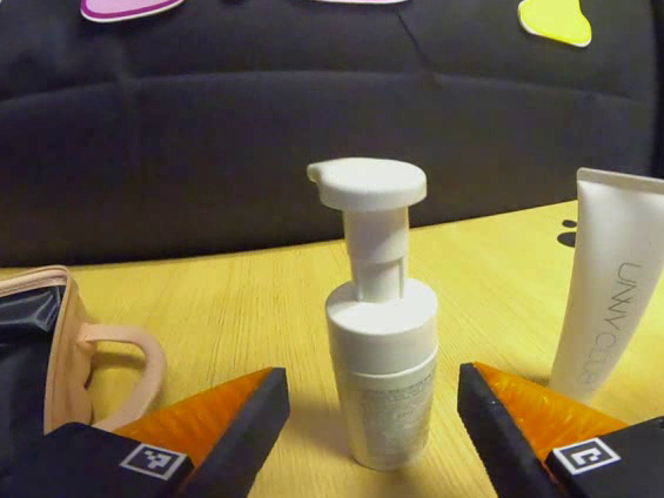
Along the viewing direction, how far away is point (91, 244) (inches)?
Estimated at 16.4 inches.
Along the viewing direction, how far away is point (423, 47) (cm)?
Estimated at 36.0 centimeters.
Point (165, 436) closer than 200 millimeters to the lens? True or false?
True
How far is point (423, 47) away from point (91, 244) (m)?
My estimate is 0.486 meters.
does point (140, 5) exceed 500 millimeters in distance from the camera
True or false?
False
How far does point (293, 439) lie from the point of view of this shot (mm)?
About 212 millimeters.
